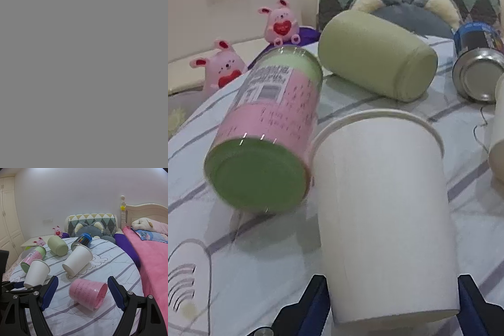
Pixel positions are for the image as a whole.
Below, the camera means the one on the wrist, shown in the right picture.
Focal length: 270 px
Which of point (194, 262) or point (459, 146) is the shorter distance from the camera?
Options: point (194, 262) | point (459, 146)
point (194, 262)
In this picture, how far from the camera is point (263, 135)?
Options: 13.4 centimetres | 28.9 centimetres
13.4 centimetres
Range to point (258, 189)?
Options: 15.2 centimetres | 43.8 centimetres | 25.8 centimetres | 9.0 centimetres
15.2 centimetres
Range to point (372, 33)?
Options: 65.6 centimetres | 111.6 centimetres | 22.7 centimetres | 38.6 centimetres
22.7 centimetres
